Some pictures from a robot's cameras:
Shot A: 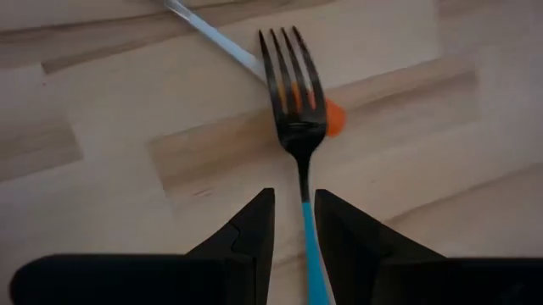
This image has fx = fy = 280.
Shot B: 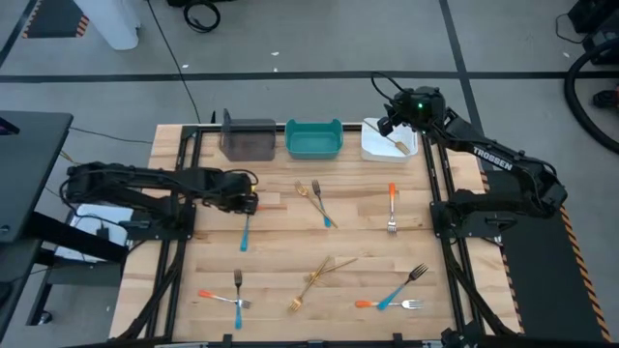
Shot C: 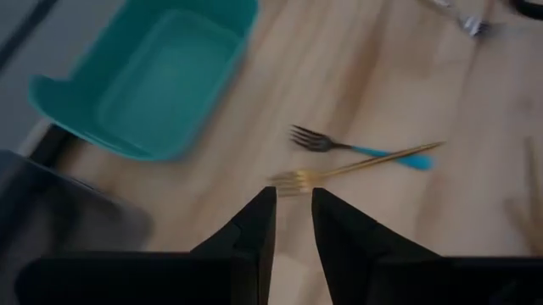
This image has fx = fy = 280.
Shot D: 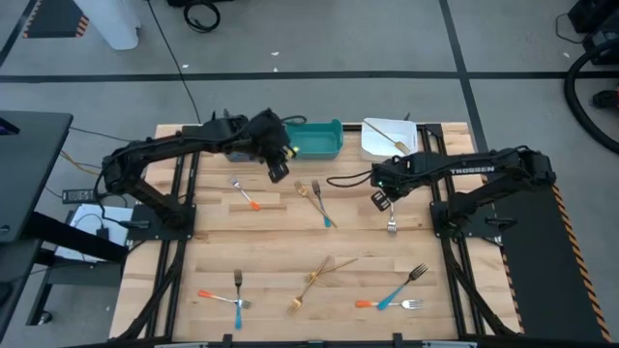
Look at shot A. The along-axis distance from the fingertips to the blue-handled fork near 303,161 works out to 0.044 m.
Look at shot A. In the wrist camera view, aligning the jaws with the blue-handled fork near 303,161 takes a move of 0.006 m to the right and 0.001 m up.
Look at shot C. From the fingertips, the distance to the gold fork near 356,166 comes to 0.225 m.
